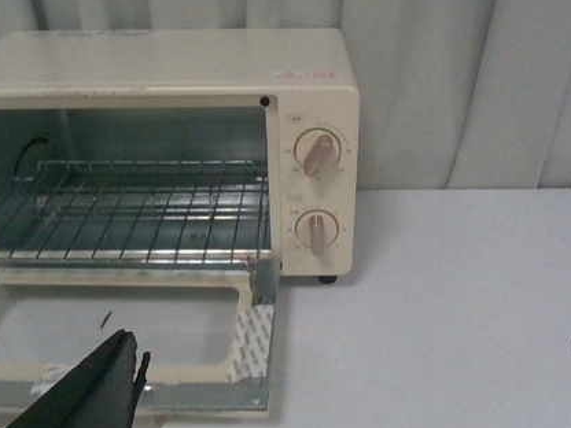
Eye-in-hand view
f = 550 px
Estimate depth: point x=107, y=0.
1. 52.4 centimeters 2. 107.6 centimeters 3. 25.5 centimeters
1.

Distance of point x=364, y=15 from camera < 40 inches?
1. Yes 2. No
1.

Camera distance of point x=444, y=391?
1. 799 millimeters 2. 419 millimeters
2.

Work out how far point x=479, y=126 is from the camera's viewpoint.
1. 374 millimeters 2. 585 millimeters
2.

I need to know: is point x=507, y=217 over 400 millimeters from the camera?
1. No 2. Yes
2.

